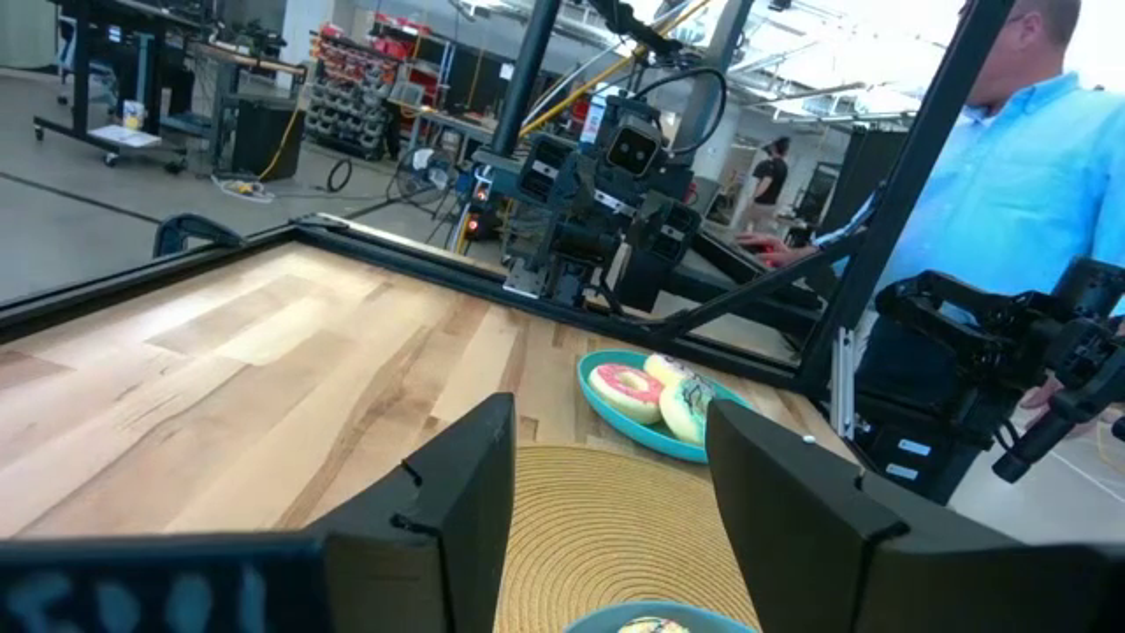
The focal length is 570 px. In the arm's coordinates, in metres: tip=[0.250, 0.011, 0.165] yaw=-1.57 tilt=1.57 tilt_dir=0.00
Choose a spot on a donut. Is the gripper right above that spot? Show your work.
Donut: pixel (630, 401)
Spot straight below the gripper: below the image
Error right in the image ≈ 0.094 m
Error up in the image ≈ 0.353 m
Image right, in the arm's axes = (cos(yaw), sin(yaw)) = (cos(-1.57), sin(-1.57)) = (0.001, -1.000)
Image up, in the arm's axes = (-sin(yaw), cos(yaw)) = (1.000, 0.001)
Move = error right × image right + error up × image up = 0.094 × (0.001, -1.000) + 0.353 × (1.000, 0.001) = (0.353, -0.094) m
Goal = tip + move = (0.250, 0.011) + (0.353, -0.094) = (0.603, -0.083) m
Length of the move = √(0.353² + (-0.094)²) = 0.365 m
Lined up (within 0.02 m)? 0.365 ≥ 0.02, so no
